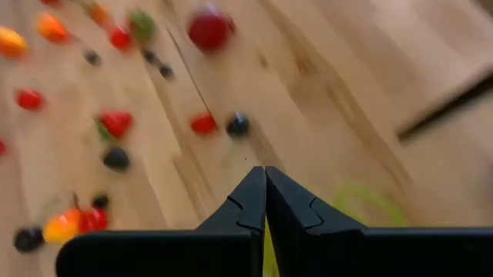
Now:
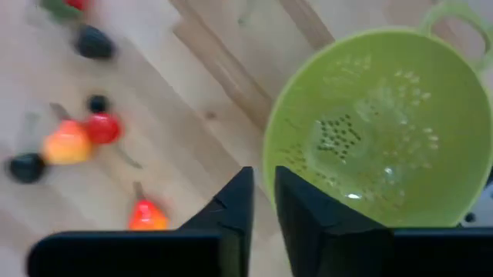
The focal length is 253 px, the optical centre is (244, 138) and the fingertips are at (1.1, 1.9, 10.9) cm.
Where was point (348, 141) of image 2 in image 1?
out of view
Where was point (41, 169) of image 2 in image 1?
[39, 243]
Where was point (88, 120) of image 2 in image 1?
[87, 211]
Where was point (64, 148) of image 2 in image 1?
[59, 229]
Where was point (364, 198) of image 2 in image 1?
out of view
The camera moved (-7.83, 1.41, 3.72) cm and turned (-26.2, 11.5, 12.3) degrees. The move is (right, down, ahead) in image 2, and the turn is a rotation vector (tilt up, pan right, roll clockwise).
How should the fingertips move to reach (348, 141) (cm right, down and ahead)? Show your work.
In image 1: out of view, so can't triangulate
Depth by eye ≈ 21.2 cm
Right of the camera = (x − centre x) × depth ÷ focal length = (348 − 244) × 21.2 ÷ 253 = 8.7 cm
Down from the camera = (y − centre y) × depth ÷ focal length = (141 − 138) × 21.2 ÷ 253 = 0.3 cm
Offset = (right, down, depth) − fingertips = (8.7, 0.3, 21.2) − (1.1, 1.9, 10.9) = (7.6, -1.6, 10.3) cm
Between the fingers? no
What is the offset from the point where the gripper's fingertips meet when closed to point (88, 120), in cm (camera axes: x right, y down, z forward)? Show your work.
In image 1: (87, 211)
Lens distortion: small
With the camera's turn undone = (87, 211) rotated by (26.2, -11.5, -12.3) degrees = (28, 136)
Disparity in x = 28 − 88 = -60 px
Pixels from centre = 28 − 244 = -216 px
Depth = (focal length × move right − pixels from centre × move ahead) ÷ disparity = (253 × (-7.83) − (-216) × 3.72) ÷ (-60) = (-1980.99 − (-803.52)) ÷ (-60) = -1177.47 ÷ (-60) = 19.6 cm
Right of the camera ≈ -12.2 cm
Down from the camera ≈ -1.4 cm
Offset = (right, down, depth) − fingertips = (-12.2, -1.4, 19.6) − (1.1, 1.9, 10.9) = (-13.3, -3.3, 8.7) cm
Between the fingers? no
